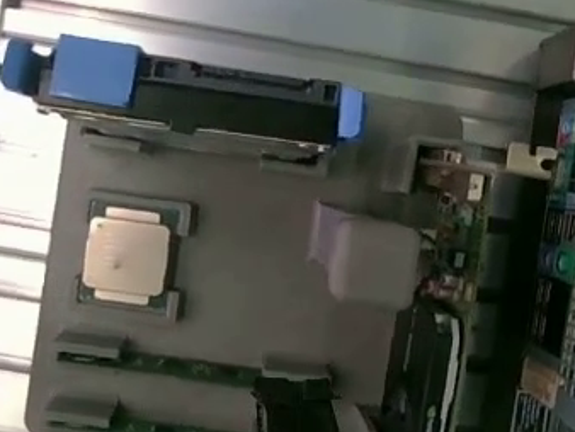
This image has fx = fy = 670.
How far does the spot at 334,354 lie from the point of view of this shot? 375 millimetres.
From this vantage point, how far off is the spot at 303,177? 369 millimetres.
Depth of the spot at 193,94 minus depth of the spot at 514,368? -160 millimetres.
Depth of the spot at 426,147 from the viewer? 339 millimetres.
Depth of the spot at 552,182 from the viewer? 361 millimetres.
